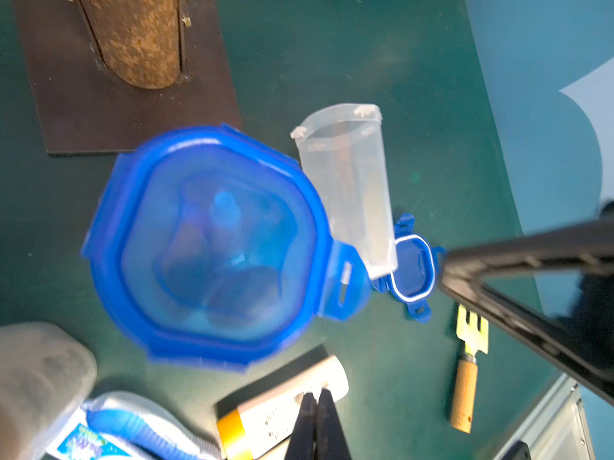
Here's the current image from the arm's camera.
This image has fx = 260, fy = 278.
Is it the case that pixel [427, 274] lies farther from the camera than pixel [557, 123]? No
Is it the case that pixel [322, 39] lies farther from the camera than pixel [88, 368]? Yes
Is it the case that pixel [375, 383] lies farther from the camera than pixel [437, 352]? No
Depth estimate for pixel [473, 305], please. Roughly 10.9 cm from the viewpoint.
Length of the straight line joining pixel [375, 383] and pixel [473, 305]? ~21.8 cm
